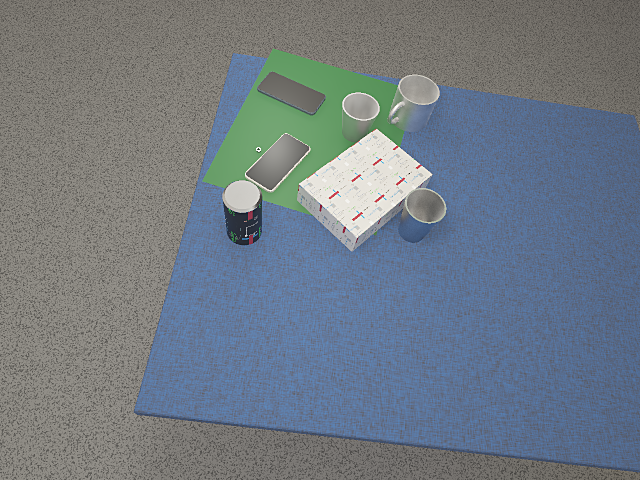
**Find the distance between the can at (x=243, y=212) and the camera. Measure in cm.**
It's 76.9 centimetres away.

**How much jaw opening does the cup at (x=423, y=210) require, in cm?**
Maybe 10.1 centimetres.

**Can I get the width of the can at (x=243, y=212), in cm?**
Approximately 6.2 centimetres.

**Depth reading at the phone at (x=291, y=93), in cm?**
Roughly 106.5 centimetres.

